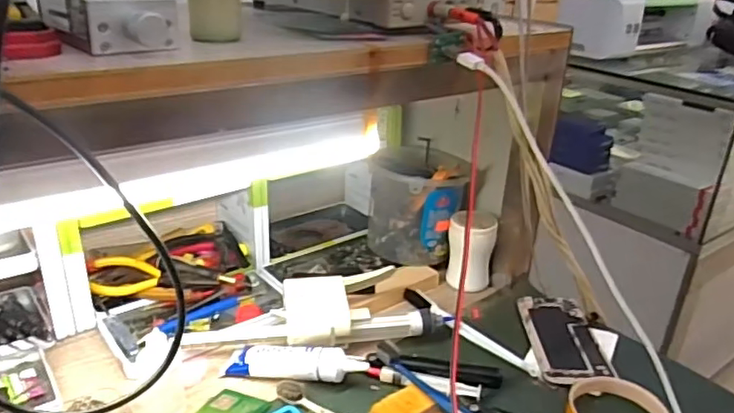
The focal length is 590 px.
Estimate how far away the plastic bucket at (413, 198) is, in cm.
73.1
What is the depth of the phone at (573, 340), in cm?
61.7
